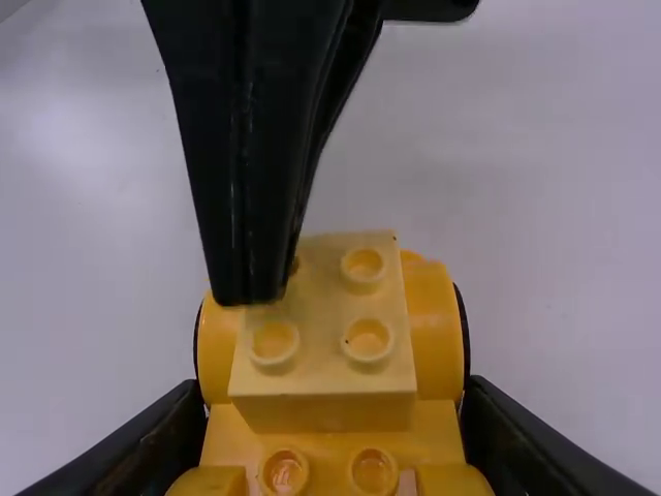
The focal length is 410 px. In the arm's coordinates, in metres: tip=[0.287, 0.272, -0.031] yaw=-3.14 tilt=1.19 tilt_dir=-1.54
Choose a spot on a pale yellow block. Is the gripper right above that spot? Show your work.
Pale yellow block: at (324, 362)
Spot straight below the gripper: (334, 401)
Offset right in the picture: about 0.000 m
Offset up in the picture: about -0.003 m
Picture right, in the arm's axes = (cos(yaw), sin(yaw)) = (cos(-3.14), sin(-3.14)) = (-1.000, -0.002)
Picture up, in the arm's axes = (-sin(yaw), cos(yaw)) = (0.002, -1.000)
Move = offset right * picture right + offset up * picture up = 0.000 * (-1.000, -0.002) + (-0.003) * (0.002, -1.000) = (0.000, 0.003) m
New position = tip + move = (0.287, 0.272) + (0.000, 0.003) = (0.287, 0.275) m
Length of the move = sqrt(0.000^2 + 0.003^2) = 0.003 m
Lined up (within 0.02 m)? 0.003 < 0.02, so yes
